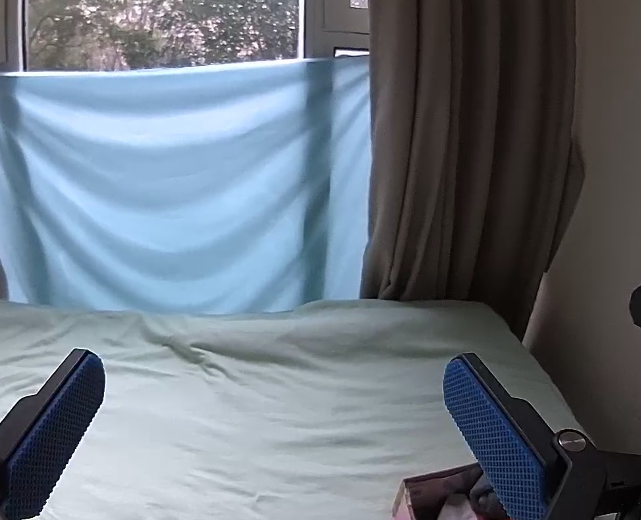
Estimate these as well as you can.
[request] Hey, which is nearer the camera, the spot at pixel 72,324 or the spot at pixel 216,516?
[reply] The spot at pixel 216,516
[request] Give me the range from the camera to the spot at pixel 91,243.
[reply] Approx. 41.7 inches
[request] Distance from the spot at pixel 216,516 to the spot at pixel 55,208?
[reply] Approx. 38.3 inches
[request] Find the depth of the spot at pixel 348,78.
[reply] Approx. 39.7 inches
